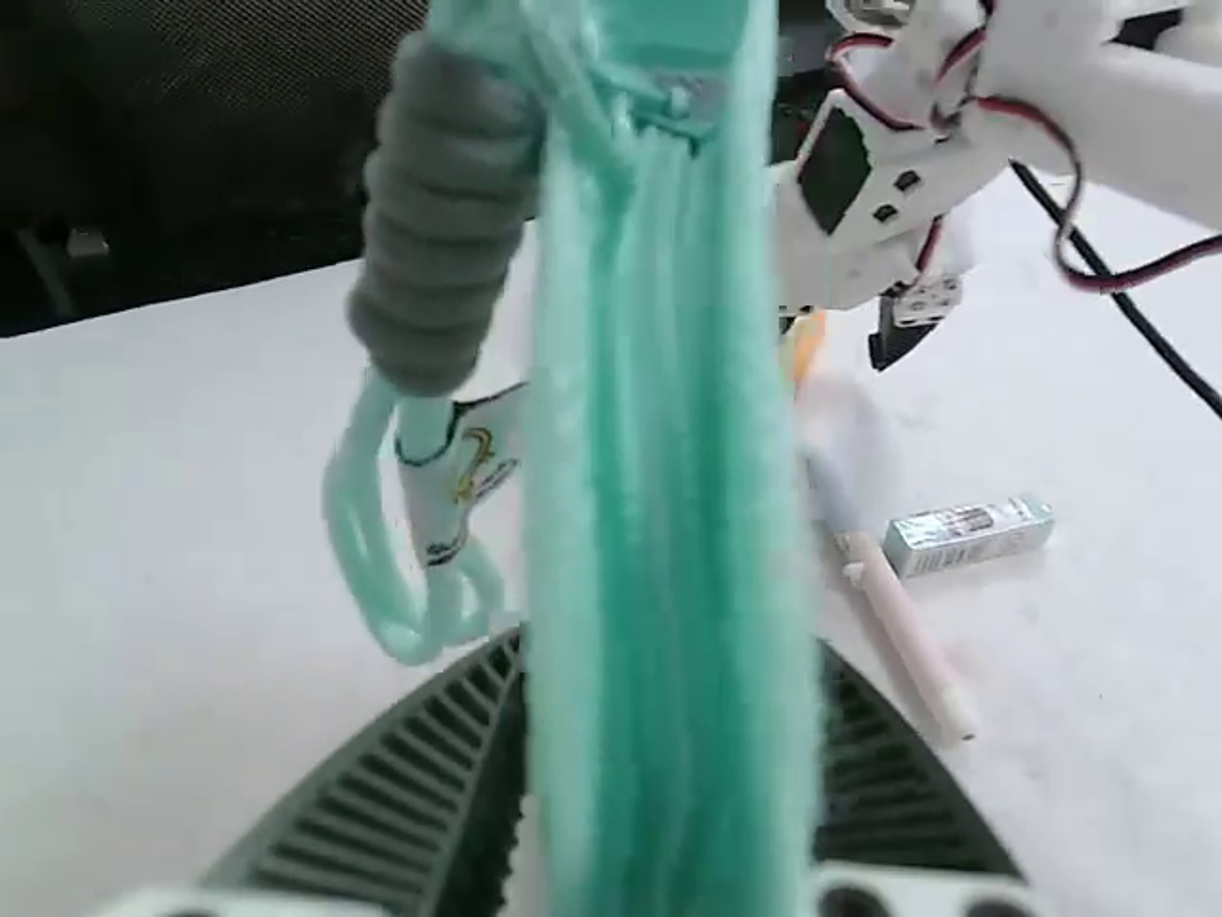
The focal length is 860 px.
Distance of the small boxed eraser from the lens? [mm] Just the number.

306

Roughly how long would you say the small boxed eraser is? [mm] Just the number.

61

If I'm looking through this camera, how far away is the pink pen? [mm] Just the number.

286

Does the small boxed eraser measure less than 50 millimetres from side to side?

yes

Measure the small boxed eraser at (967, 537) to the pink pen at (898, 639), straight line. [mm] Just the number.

49

